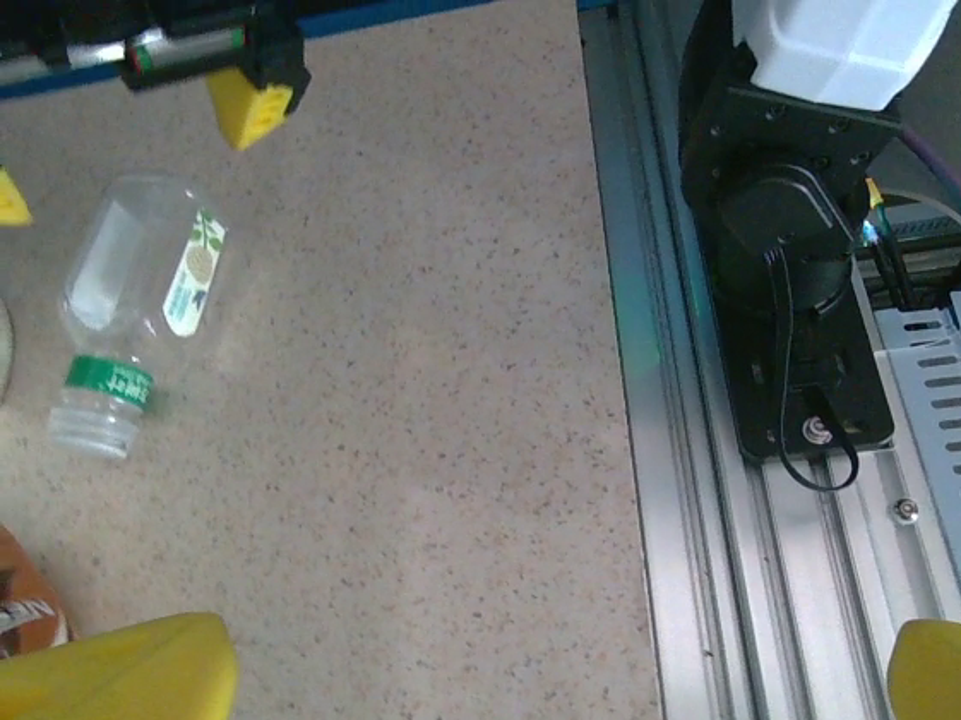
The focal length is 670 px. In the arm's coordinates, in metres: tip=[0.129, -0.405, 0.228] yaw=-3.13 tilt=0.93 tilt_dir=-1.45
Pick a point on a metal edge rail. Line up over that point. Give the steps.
Metal edge rail: pixel (686, 515)
Going straight down, the gripper lands at: (629, 708)
Offset right in the picture ≈ 0.030 m
Offset up in the picture ≈ 0.085 m
Picture right, in the arm's axes = (cos(yaw), sin(yaw)) = (cos(-3.13), sin(-3.13)) = (-1.000, -0.012)
Picture up, in the arm's axes = (-sin(yaw), cos(yaw)) = (0.012, -1.000)
Move = offset right × picture right + offset up × picture up = 0.030 × (-1.000, -0.012) + 0.085 × (0.012, -1.000) = (-0.029, -0.085) m
Goal = tip + move = (0.129, -0.405) + (-0.029, -0.085) = (0.100, -0.490) m
Distance to move = √((-0.029)² + (-0.085)²) = 0.090 m
Already lined up (within 0.02 m)? 0.090 ≥ 0.02, so no
